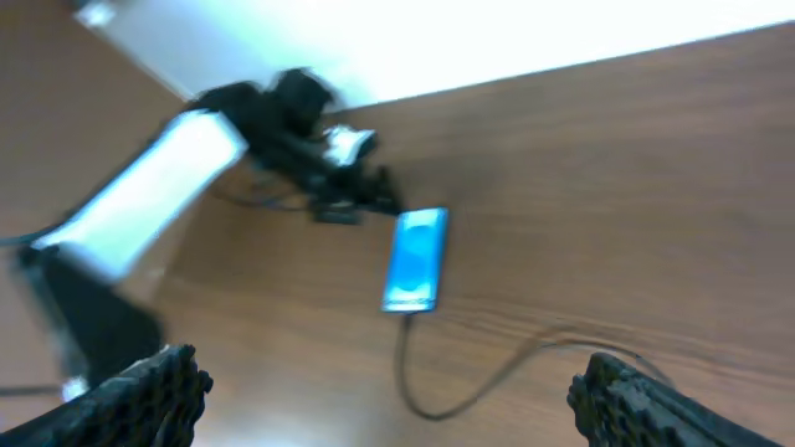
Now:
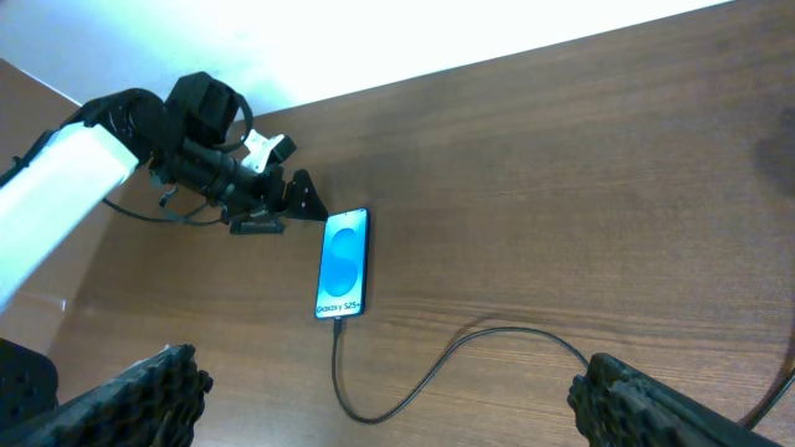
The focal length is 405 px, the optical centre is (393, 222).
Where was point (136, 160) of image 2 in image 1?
[245, 146]
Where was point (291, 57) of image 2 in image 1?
[379, 56]
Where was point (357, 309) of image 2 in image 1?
[427, 306]
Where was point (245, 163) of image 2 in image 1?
[332, 156]
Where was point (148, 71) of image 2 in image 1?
[248, 66]
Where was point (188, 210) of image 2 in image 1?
[277, 196]
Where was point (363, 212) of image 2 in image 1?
[442, 211]
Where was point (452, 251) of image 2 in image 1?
[529, 258]
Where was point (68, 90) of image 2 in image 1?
[179, 82]
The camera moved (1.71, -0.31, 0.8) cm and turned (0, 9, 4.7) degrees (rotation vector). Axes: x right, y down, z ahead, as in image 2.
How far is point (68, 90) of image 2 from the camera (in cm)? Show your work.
In image 1: (179, 82)
Lens distortion: small
With the camera's turn undone = (179, 82) rotated by (0, -9, -4.7) degrees = (77, 90)
Parallax in x = 77 − 68 = 9 px, too small to triangulate
Depth by eye ≈ 86.0 cm
